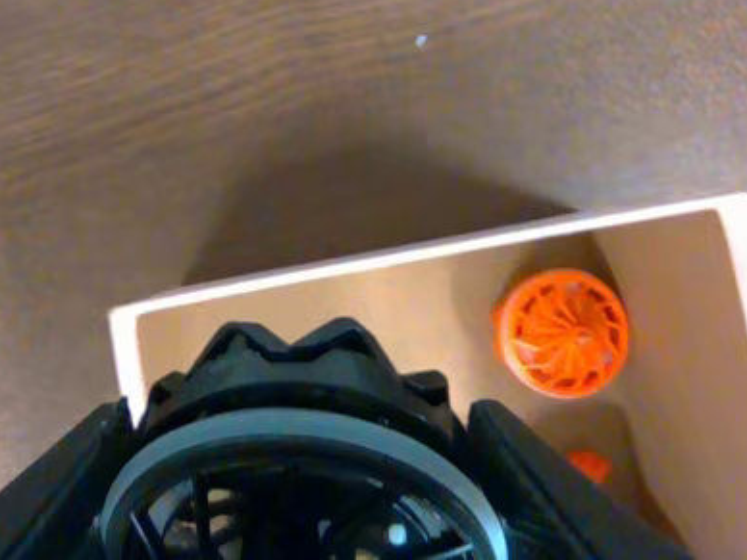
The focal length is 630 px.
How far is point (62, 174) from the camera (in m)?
0.282
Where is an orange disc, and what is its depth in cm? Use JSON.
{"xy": [563, 322], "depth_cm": 25.0}
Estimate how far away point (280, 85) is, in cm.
28.5
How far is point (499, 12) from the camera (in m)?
0.287
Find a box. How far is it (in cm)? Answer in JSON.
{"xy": [686, 426], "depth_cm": 22.7}
